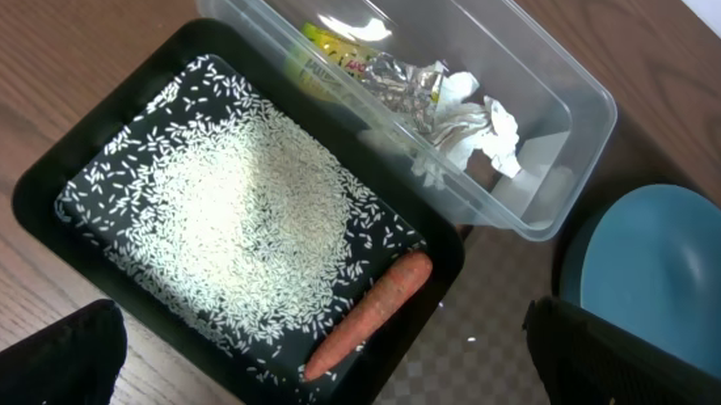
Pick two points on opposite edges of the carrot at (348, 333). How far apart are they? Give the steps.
Real size ~ 12.8 cm
Edges: (304, 378), (427, 255)
Size in the image = sqrt((427 - 304)**2 + (378 - 255)**2) = 174 px
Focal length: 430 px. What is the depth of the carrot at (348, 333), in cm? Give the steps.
Depth = focal length * real size / size in the image = 430 * 12.8 / 174 = 31.6 cm
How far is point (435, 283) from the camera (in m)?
0.33
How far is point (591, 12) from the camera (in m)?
0.45
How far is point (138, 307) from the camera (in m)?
0.29
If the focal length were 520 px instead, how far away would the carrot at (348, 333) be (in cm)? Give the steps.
Depth = focal length * real size / size in the image = 520 * 12.8 / 174 = 38.3 cm
